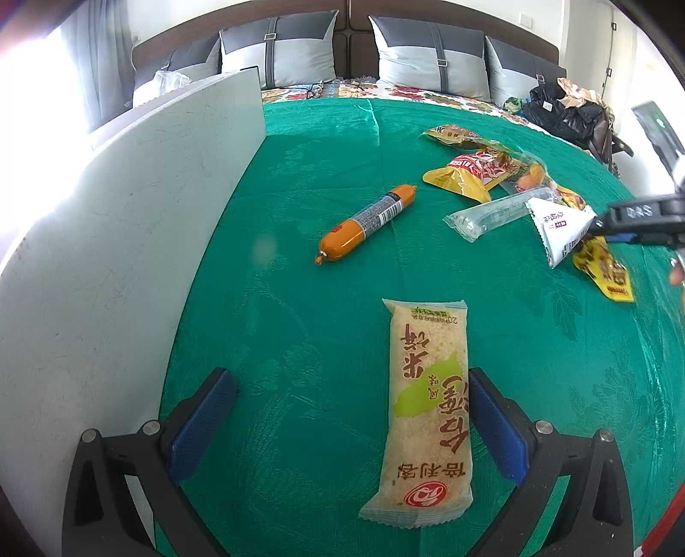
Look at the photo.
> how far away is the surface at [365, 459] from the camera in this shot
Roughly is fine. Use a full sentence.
The z-distance from the camera to the surface at [365, 459] is 0.09 m.
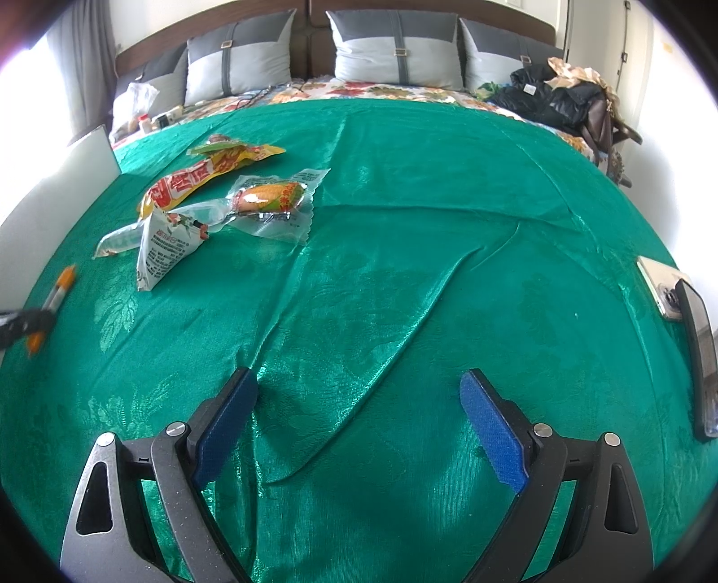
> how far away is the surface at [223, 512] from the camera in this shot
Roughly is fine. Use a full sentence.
The z-distance from the camera to the surface at [223, 512] is 0.08 m.
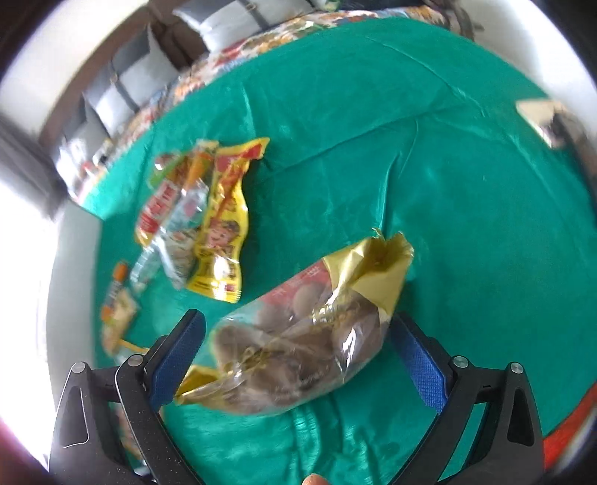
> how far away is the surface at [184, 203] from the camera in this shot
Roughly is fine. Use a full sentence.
The z-distance from the camera to the surface at [184, 203] is 0.20 m.
